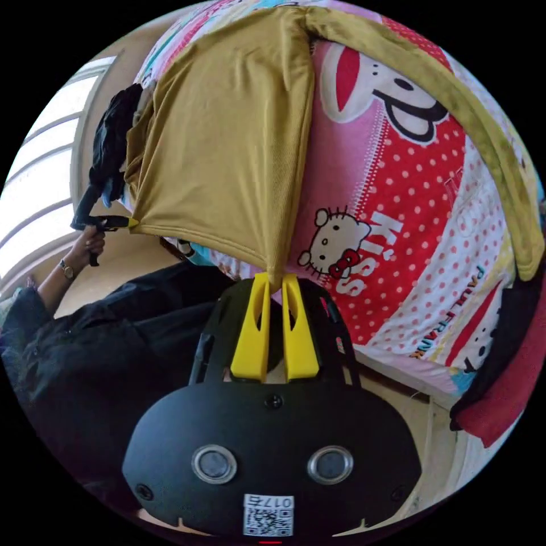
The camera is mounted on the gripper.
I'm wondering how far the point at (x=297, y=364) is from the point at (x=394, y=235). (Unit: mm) 172 mm.
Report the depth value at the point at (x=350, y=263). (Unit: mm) 176 mm.
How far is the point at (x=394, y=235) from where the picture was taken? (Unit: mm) 143 mm.
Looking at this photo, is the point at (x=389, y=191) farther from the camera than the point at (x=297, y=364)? Yes.
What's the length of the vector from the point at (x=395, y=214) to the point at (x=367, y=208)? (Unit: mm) 33 mm.
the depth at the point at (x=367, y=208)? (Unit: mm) 145 mm.
